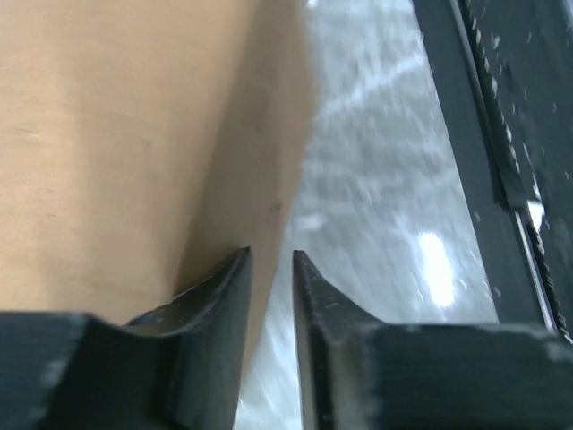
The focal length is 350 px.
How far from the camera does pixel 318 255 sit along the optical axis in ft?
0.890

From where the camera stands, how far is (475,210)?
0.257 metres

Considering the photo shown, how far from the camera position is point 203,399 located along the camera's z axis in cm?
7.5

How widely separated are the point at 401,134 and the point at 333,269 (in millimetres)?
114

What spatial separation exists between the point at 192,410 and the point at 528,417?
0.061 meters

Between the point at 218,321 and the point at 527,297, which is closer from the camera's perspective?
the point at 218,321

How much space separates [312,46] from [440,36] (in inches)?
3.81

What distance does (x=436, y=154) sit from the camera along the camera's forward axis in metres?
0.261

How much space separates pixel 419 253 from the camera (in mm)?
260

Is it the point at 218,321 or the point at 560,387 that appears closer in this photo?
the point at 560,387

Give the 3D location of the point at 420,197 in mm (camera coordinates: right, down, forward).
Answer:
(101, -15, 261)

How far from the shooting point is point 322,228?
0.272 m

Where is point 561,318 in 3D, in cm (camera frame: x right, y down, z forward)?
(19.3, 7.1, 24.2)

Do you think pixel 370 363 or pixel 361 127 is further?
pixel 361 127

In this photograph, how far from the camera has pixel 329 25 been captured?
0.906ft

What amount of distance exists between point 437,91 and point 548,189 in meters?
0.105

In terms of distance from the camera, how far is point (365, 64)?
0.271m

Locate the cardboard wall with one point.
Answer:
(107, 134)
